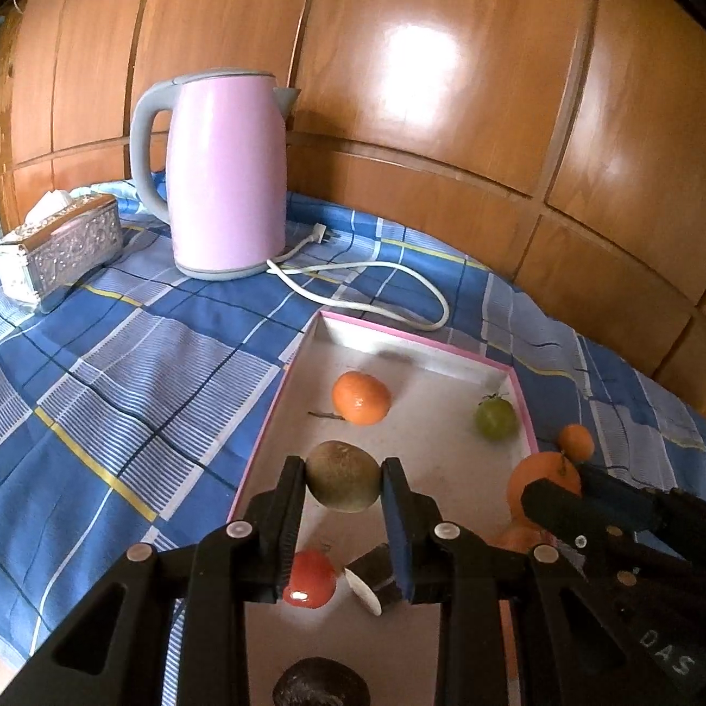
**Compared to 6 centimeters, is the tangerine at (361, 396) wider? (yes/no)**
No.

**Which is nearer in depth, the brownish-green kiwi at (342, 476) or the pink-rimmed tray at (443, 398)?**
The brownish-green kiwi.

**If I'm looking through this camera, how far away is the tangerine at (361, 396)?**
21.8 centimeters.

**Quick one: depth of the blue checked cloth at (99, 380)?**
22.6 centimeters.

